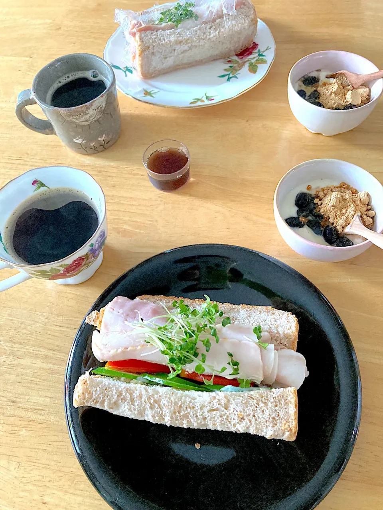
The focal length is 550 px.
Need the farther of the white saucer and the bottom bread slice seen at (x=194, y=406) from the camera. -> white saucer
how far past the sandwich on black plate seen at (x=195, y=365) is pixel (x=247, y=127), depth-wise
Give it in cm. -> 13.9
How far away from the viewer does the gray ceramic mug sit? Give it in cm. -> 50.1
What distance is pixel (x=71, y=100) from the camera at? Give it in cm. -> 51.8
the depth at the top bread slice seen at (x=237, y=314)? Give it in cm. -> 44.6
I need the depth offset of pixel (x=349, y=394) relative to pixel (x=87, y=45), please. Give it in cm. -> -23.6
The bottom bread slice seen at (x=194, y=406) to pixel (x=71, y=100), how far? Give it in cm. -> 30.2
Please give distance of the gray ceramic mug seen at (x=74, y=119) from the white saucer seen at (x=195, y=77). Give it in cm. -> 14.8
